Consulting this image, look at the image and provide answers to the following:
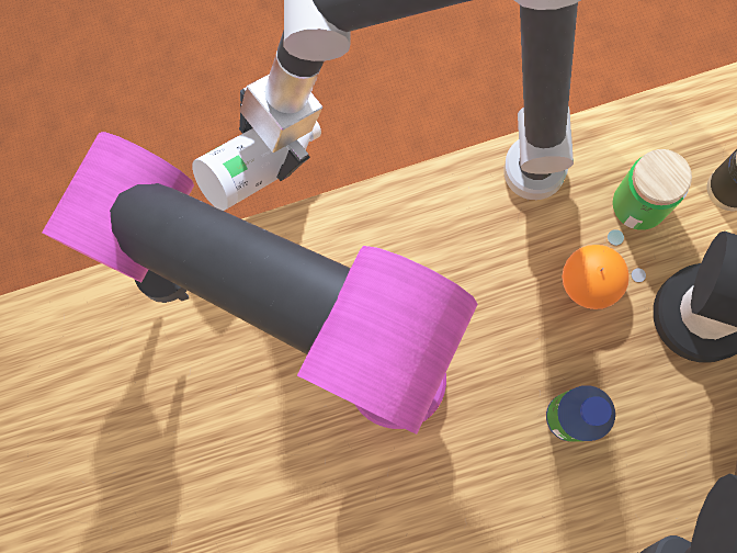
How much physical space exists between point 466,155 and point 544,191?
4.79 inches

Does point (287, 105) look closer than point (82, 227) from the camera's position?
No

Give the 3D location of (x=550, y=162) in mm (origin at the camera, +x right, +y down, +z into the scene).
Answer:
(214, -134, 950)

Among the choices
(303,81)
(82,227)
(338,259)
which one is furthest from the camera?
(338,259)

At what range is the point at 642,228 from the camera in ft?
3.41

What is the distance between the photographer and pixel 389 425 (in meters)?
1.00

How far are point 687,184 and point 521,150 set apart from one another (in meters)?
0.20

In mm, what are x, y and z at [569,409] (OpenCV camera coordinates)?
(220, 145, 877)

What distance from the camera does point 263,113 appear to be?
0.88 metres

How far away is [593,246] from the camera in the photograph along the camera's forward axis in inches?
39.19

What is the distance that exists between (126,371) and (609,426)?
0.62m

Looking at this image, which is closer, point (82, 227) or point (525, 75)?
point (82, 227)

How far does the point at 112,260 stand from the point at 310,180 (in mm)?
1365

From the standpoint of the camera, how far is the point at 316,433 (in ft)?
3.40

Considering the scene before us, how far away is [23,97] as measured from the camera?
2155mm

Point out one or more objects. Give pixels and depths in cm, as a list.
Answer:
- jar (652,189): 94.1 cm

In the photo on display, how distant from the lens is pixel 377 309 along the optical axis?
53.6 centimetres

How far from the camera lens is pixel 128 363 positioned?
107.7cm
